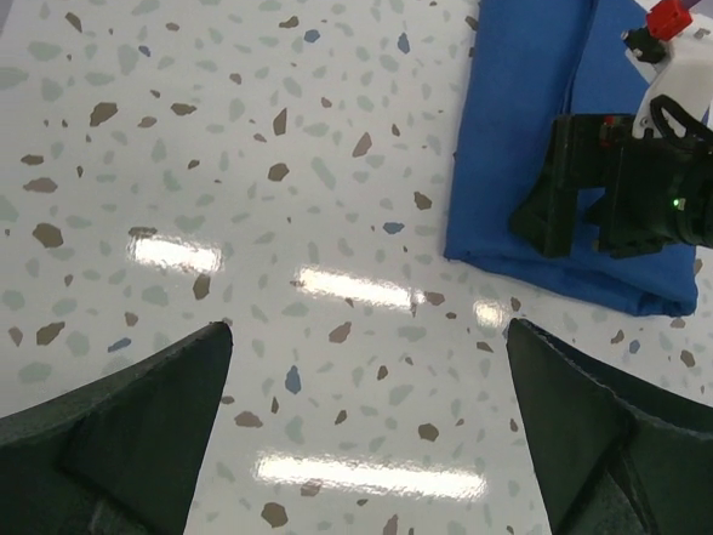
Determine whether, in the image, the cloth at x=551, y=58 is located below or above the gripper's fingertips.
In the image, the cloth at x=551, y=58 is above the gripper's fingertips.
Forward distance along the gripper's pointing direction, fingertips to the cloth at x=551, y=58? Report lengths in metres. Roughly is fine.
Only counting the approach direction, the cloth at x=551, y=58 is forward of the fingertip plane by 0.36 metres.
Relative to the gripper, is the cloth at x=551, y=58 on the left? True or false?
false
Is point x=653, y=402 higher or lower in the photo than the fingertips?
In the photo, point x=653, y=402 appears lower than the fingertips.
